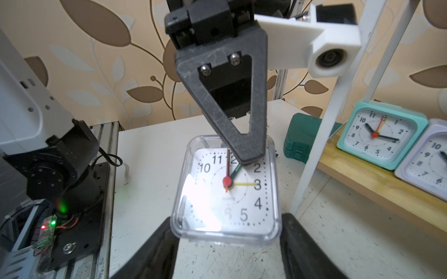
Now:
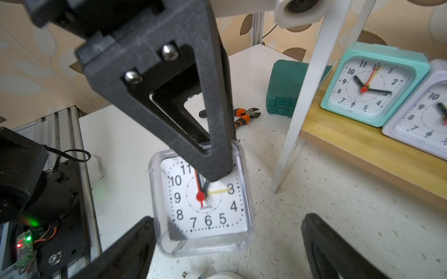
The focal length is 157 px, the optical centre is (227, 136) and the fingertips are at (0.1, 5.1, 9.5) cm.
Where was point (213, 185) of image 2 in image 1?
[239, 176]
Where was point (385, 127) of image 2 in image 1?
[397, 170]
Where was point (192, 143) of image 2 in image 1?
[233, 124]
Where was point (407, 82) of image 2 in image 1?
[411, 133]
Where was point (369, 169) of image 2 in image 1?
[388, 206]
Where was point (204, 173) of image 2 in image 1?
[238, 151]
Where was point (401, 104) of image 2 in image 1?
[408, 151]
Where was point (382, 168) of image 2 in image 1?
[398, 205]
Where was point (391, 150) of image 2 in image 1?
[406, 191]
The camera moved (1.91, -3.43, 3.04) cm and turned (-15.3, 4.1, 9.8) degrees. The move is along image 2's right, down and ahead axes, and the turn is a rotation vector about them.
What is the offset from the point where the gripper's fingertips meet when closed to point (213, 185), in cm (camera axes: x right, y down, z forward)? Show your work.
Match in image 1: (239, 176)
Lens distortion: small
With the camera's turn undone = (239, 176) rotated by (15.3, -4.1, -9.8) degrees = (230, 132)
Shift in y = 132 - 185 = -53 px
Pixels from centre = 132 - 136 = -4 px
Depth = (focal length × move down - pixels from centre × move ahead) / shift = (157 × (-3.43) - (-4) × 3.04) / (-53) = (-538.51 - (-12.16)) / (-53) = -526.35 / (-53) = 9.9 cm
Right of the camera ≈ -0.9 cm
Down from the camera ≈ 2.9 cm
Offset = (right, down, depth) - fingertips = (-0.9, 2.9, 9.9) - (0.1, 5.1, 9.5) = (-1.0, -2.2, 0.4) cm
Is that point where the fingertips would close? maybe
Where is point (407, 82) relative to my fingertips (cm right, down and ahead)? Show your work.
Match in image 1: (411, 133)
Lens distortion: small, but non-square pixels can throw off triangulation
Depth ≈ 12.5 cm
Right of the camera ≈ 14.4 cm
Down from the camera ≈ -4.0 cm
Offset = (right, down, depth) - fingertips = (14.4, -4.0, 12.5) - (0.1, 5.1, 9.5) = (14.3, -9.1, 3.0) cm
Is that point where the fingertips would close? no
